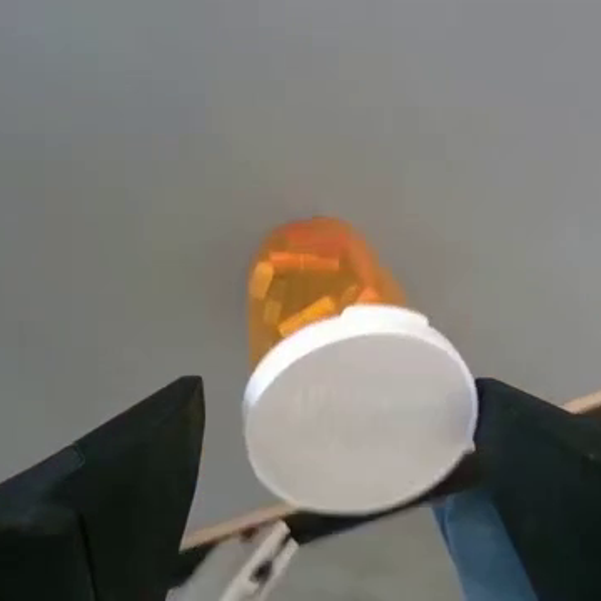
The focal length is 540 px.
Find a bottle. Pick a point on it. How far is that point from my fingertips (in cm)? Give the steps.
Where the fingertips would meet: at (340, 400), depth ≈ 11.0 cm
Bottle: at (361, 398), depth ≈ 10.1 cm
Ahead = object depth − fingertip depth = 10.1 − 11.0 = -0.9 cm
Right of the fingertips ≈ 0.3 cm
Down from the fingertips ≈ -0.2 cm
Total distance = √(ahead² + right² + down²) = √((-0.9)² + 0.3² + (-0.2)²) = 1.0 cm
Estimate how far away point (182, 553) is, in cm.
20.7
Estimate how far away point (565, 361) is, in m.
0.18
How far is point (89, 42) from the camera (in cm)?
12.0
